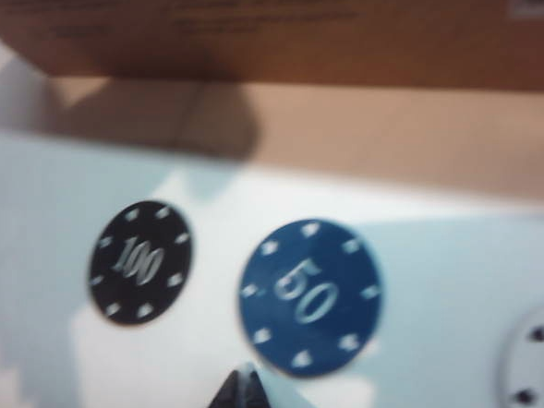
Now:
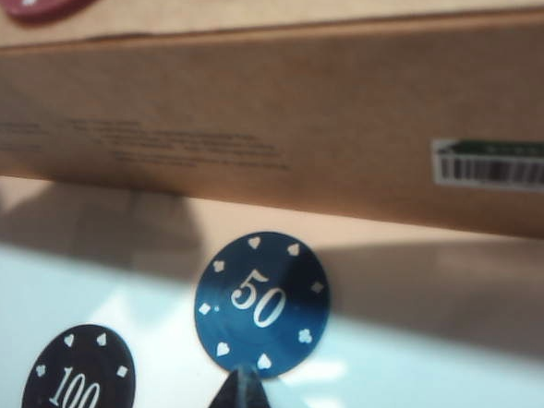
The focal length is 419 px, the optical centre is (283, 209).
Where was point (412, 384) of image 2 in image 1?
[470, 235]
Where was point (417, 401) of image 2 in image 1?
[475, 250]
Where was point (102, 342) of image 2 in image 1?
[163, 215]
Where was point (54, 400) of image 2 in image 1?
[118, 266]
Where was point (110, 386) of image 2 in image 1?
[172, 251]
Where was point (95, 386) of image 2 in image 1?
[159, 250]
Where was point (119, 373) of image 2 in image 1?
[180, 240]
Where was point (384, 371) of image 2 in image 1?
[442, 225]
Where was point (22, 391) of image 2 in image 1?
[88, 262]
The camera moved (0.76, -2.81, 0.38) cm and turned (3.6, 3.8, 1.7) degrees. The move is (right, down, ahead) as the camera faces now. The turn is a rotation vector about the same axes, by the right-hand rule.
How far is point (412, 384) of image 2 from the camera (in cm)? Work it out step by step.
Match in image 1: (470, 235)
Lens distortion: small
With the camera's turn undone = (470, 235) rotated by (-3.6, -3.8, -1.7) degrees = (440, 255)
Parallax in y = 255 - 384 = -129 px
Pixels from centre = 255 - 209 = 46 px
Depth = (focal length × move down - pixels from centre × move ahead) / parallax = (419 × (-2.81) - 46 × 0.38) / (-129) = (-1177.39 - 17.48) / (-129) = -1194.87 / (-129) = 9.3 cm
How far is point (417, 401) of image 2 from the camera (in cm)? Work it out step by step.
Match in image 1: (475, 250)
Lens distortion: small
With the camera's turn undone = (475, 250) rotated by (-3.6, -3.8, -1.7) degrees = (445, 270)
Parallax in y = 270 - 401 = -131 px
Pixels from centre = 270 - 209 = 61 px
Depth = (focal length × move down - pixels from centre × move ahead) / parallax = (419 × (-2.81) - 61 × 0.38) / (-131) = (-1177.39 - 23.18) / (-131) = -1200.57 / (-131) = 9.2 cm
